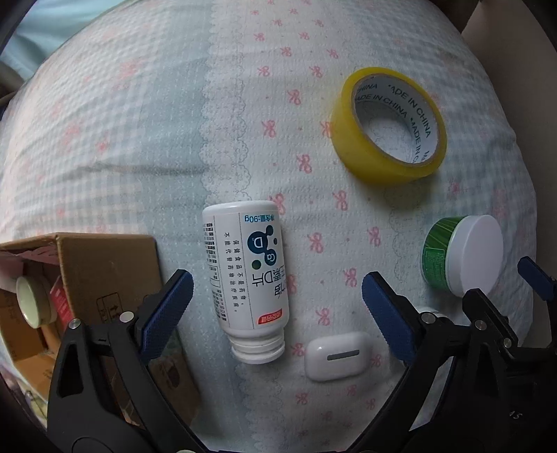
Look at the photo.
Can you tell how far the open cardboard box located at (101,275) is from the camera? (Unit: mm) 82 millimeters
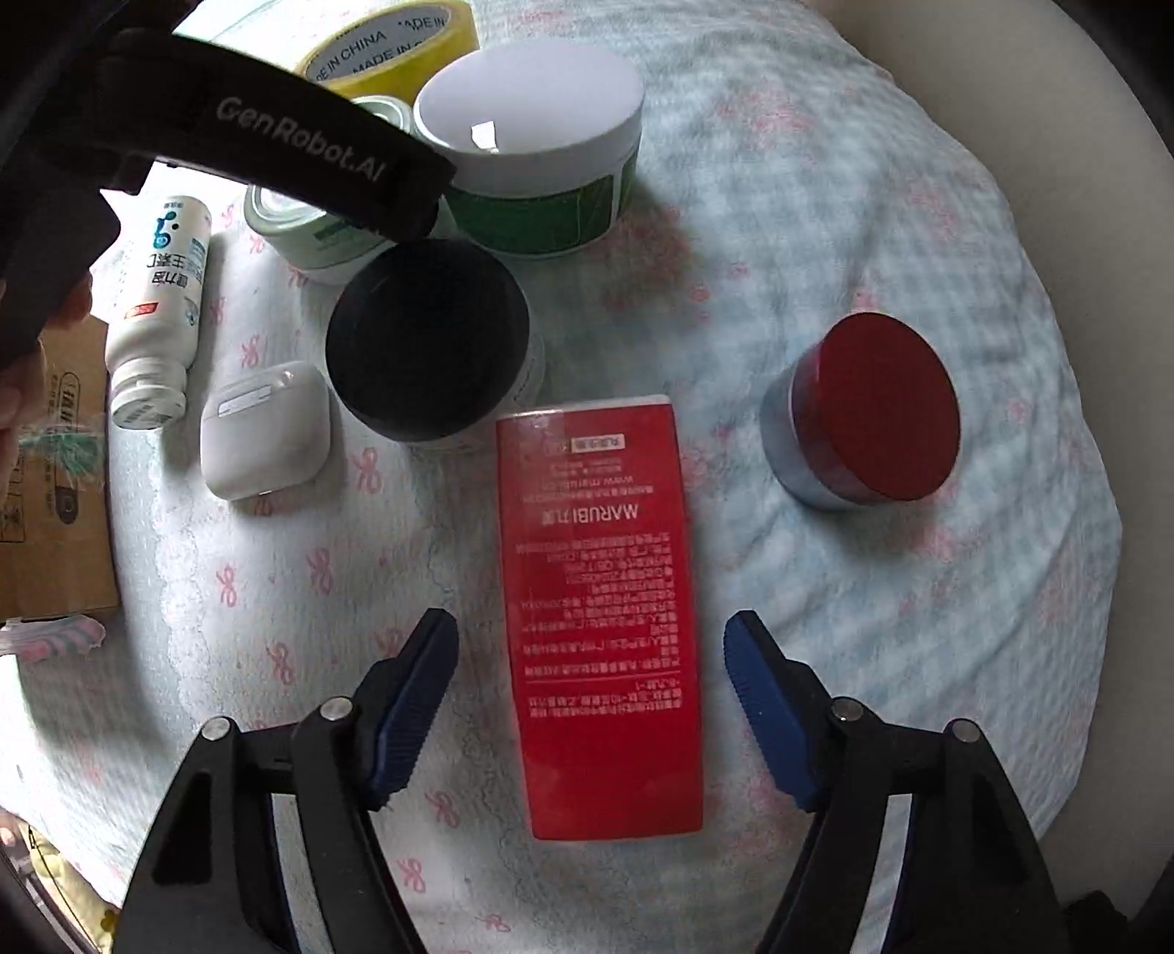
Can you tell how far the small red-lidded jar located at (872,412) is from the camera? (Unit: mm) 97 millimeters
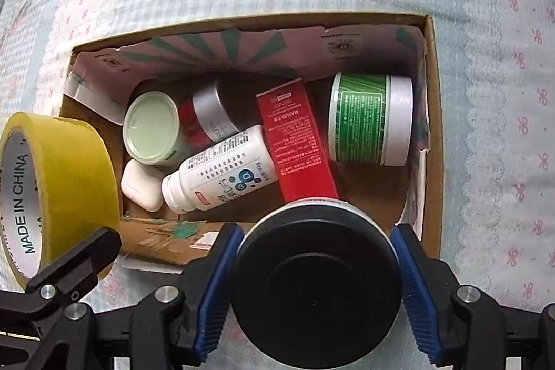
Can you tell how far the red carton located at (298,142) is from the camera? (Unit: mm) 248 millimeters
